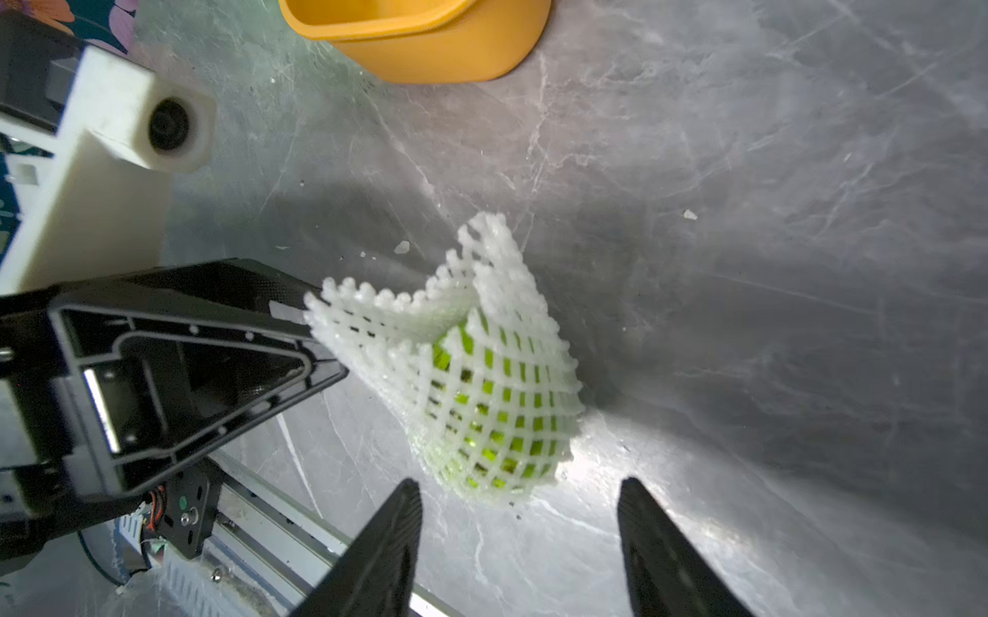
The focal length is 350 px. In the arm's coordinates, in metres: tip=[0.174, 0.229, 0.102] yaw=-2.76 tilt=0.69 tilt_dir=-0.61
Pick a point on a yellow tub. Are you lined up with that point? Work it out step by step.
Yellow tub: pixel (417, 41)
Where the gripper would land if lowered straight down: (549, 459)
Gap right in the image ~ -0.072 m
Gap up in the image ~ 0.182 m
Image right, in the arm's axes = (cos(yaw), sin(yaw)) = (cos(-2.76), sin(-2.76)) = (-0.928, -0.372)
Image up, in the arm's axes = (-sin(yaw), cos(yaw)) = (0.372, -0.928)
Move = gap right * image right + gap up * image up = -0.072 * (-0.928, -0.372) + 0.182 * (0.372, -0.928) = (0.135, -0.142) m
Goal = tip + move = (0.174, 0.229) + (0.135, -0.142) = (0.309, 0.087) m
Length of the move = sqrt(0.135**2 + (-0.142)**2) = 0.196 m
Lined up (within 0.02 m)? 0.196 >= 0.02, so no
